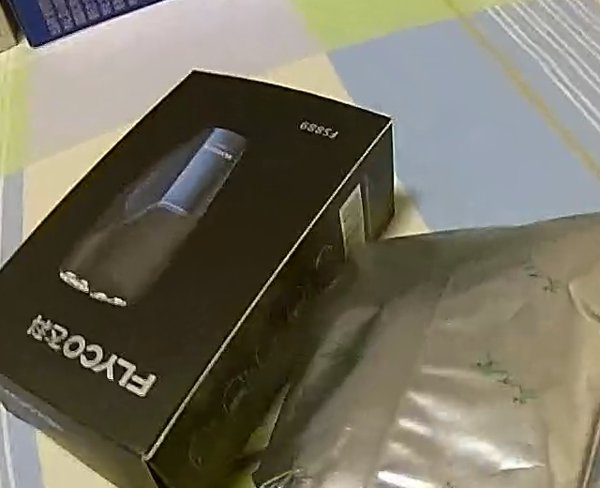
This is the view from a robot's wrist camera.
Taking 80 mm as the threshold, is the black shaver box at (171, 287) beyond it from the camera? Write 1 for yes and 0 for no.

1

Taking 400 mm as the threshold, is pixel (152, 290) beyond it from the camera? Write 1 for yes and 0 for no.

0

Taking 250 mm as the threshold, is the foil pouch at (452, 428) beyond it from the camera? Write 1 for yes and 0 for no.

0

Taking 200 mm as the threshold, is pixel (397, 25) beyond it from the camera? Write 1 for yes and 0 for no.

1

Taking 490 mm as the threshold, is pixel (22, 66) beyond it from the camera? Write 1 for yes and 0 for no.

0

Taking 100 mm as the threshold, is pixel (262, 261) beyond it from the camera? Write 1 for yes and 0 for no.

1

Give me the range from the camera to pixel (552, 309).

156 mm

